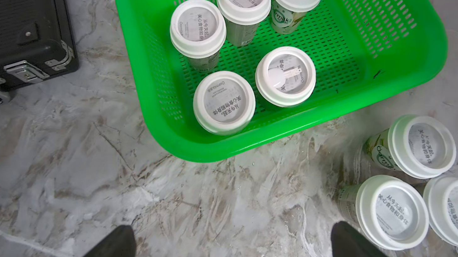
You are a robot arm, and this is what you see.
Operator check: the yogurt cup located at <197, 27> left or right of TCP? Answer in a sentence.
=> Pretty sure it's left.
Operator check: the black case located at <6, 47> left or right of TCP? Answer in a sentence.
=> Pretty sure it's left.
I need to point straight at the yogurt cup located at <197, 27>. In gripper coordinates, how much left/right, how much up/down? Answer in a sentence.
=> Move the gripper 4.2 cm left and 6.0 cm up.
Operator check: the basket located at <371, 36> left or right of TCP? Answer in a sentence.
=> Pretty sure it's right.
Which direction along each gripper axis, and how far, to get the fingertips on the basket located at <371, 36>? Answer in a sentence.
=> In the end effector's own frame, reaching the basket located at <371, 36> takes a move of 21.6 cm right, 4.1 cm up and 27.7 cm forward.
